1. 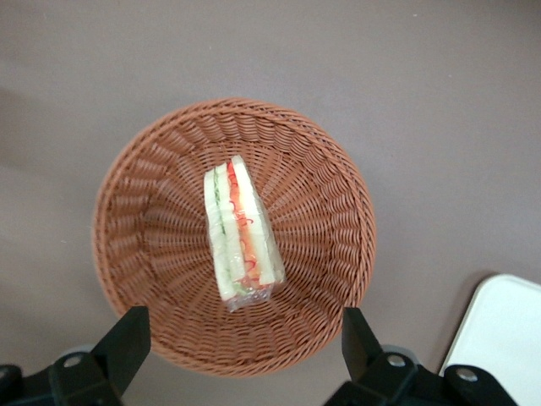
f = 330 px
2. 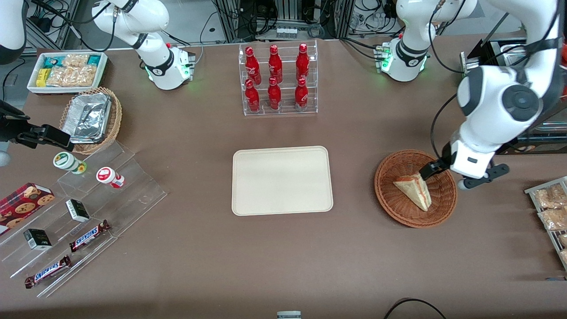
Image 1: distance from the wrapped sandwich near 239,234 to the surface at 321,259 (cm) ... 13.2
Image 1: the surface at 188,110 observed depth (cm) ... 32.1
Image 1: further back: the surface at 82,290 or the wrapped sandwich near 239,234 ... surface at 82,290
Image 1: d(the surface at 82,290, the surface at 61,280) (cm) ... 2.8
